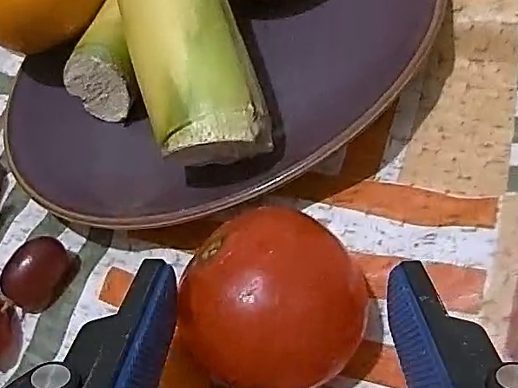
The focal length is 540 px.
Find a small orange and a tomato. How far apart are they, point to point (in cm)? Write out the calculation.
Small orange: at (185, 387), depth ≈ 11.7 cm
Tomato: at (272, 297), depth ≈ 11.1 cm
Offset in the image plane ≈ 3.3 cm
Depth offset = 11.7 − 11.1 = 0.6 cm
Straight-line distance = √(offset in the image plane² + depth offset²) = √(3.3² + 0.6²) = 3.4 cm
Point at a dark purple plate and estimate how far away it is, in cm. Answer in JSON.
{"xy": [335, 54], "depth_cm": 19.2}
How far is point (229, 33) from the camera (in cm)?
16.3
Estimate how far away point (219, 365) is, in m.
0.114
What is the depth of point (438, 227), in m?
0.146
